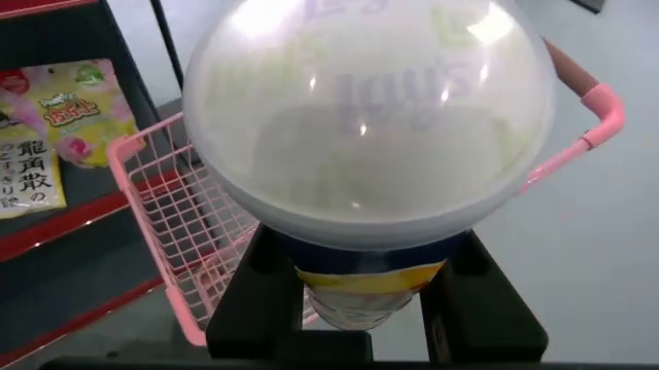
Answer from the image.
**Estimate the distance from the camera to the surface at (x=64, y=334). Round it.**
Somewhere near 0.92 meters.

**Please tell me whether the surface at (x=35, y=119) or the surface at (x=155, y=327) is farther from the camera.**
Probably the surface at (x=155, y=327).

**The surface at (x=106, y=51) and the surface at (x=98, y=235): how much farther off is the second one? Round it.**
Depth difference is 0.40 meters.

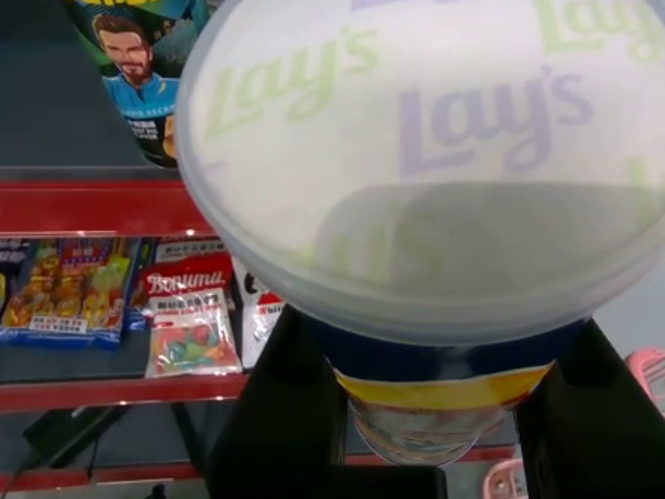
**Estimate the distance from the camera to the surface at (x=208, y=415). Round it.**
Somewhere near 1.06 meters.

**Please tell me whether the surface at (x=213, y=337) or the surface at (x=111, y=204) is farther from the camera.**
Probably the surface at (x=213, y=337).

